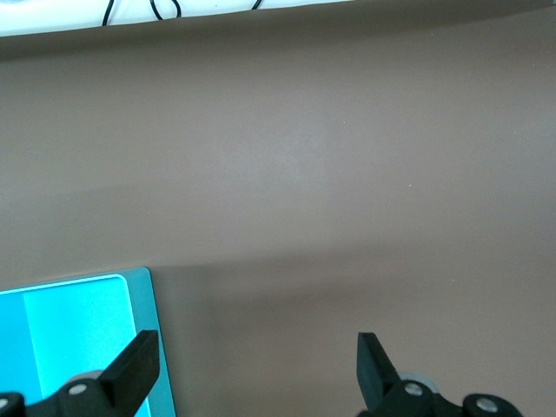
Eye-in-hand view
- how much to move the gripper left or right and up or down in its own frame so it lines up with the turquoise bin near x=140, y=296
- left: 200 millimeters; down: 93 millimeters
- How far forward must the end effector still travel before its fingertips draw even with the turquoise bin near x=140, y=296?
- about 330 millimeters
